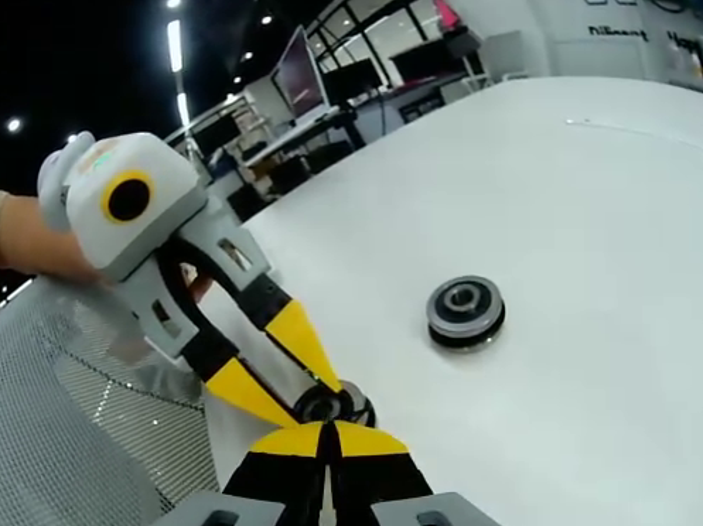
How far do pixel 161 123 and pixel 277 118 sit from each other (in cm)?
175.4

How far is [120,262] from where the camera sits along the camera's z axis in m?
0.120

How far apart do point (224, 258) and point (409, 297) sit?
0.391ft

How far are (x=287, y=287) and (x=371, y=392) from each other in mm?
154

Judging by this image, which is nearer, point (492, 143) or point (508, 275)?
point (508, 275)

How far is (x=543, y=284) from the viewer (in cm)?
15.1

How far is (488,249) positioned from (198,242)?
0.616ft

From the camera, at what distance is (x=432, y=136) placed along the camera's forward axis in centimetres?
50.8

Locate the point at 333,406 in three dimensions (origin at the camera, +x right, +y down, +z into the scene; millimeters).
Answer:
(-8, 66, 127)

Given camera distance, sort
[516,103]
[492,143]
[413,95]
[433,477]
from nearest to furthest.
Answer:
[433,477] < [492,143] < [516,103] < [413,95]

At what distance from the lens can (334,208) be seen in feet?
1.303

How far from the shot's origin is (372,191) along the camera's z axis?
0.390m

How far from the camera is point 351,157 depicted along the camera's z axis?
61.7 centimetres

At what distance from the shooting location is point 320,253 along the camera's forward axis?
30.5 centimetres

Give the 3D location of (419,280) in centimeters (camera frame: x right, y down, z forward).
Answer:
(4.7, 1.2, 20.5)

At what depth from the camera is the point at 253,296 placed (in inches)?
5.38

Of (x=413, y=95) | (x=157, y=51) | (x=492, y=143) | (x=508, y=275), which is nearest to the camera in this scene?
(x=508, y=275)

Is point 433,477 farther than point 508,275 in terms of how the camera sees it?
No

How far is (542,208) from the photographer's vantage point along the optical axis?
0.678 feet

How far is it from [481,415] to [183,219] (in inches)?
7.09

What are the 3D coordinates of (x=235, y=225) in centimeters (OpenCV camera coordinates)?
(-6.3, -2.1, 15.3)

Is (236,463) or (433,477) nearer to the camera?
(433,477)

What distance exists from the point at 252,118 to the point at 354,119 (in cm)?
378.5
